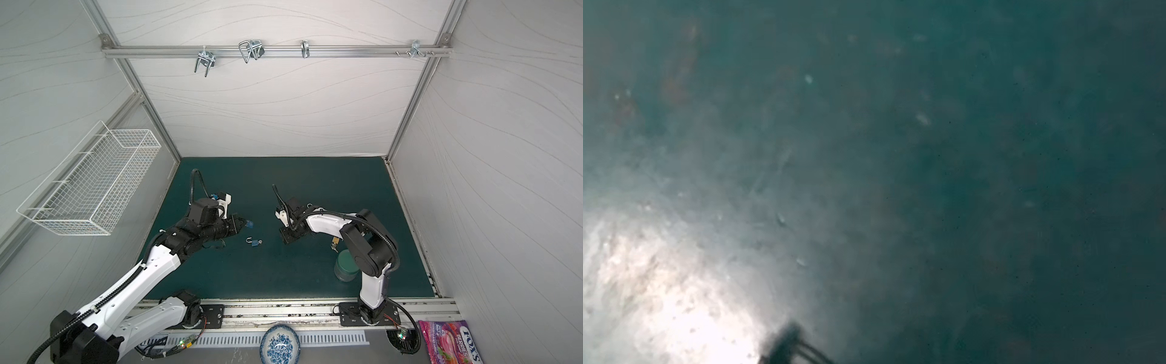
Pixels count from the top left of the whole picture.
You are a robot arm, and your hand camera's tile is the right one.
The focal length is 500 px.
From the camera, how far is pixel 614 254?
0.333 feet

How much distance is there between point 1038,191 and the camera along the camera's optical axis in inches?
3.75

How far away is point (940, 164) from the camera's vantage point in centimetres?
9.6

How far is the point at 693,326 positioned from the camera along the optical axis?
0.101 m

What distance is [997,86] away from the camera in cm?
9.4

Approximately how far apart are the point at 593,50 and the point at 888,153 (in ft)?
0.217

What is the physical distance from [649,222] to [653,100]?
0.081 feet

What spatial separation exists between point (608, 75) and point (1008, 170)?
8.1cm

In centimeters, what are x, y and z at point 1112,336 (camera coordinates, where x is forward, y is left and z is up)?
(9.6, -3.8, -2.5)

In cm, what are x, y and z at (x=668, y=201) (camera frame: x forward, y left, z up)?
(10.0, 4.4, -0.4)

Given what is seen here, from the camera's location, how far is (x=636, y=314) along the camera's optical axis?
102mm

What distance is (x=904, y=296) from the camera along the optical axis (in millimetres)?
98

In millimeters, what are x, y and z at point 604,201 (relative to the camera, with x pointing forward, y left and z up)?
(101, 60, -4)

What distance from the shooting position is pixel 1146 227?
9.5cm

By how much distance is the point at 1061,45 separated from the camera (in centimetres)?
9.4

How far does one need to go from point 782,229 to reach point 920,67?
0.038 metres

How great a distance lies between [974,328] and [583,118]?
9.0cm
